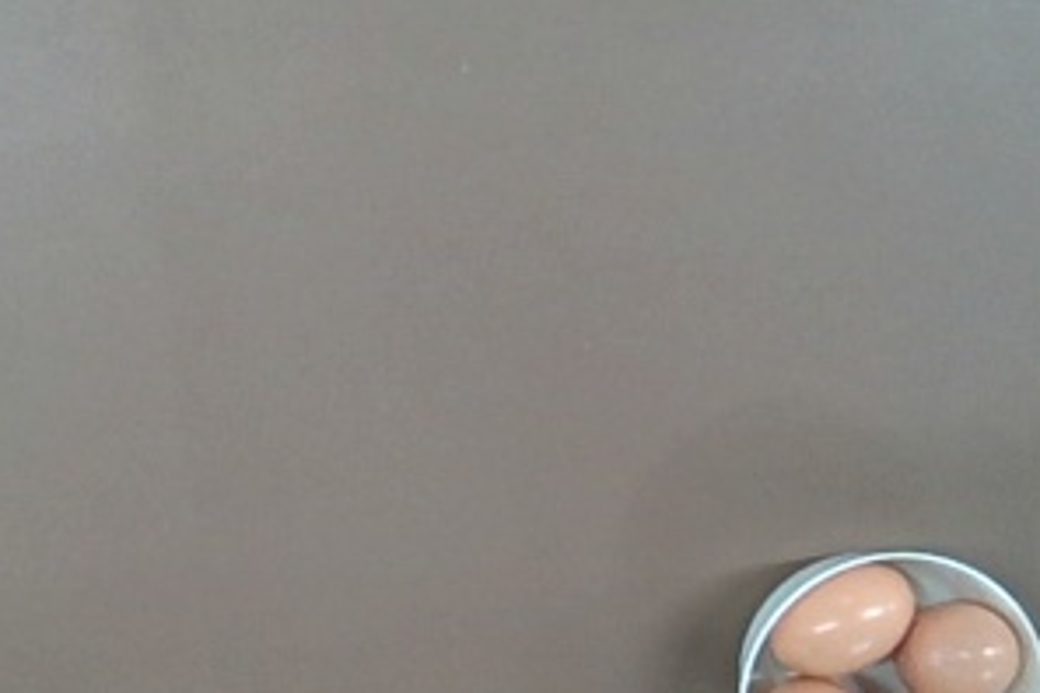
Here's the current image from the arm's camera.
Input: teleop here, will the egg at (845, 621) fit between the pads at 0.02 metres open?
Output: No.
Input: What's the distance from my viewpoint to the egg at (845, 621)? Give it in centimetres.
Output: 52.3 centimetres.
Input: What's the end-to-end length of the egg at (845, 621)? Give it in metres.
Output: 0.058 metres.
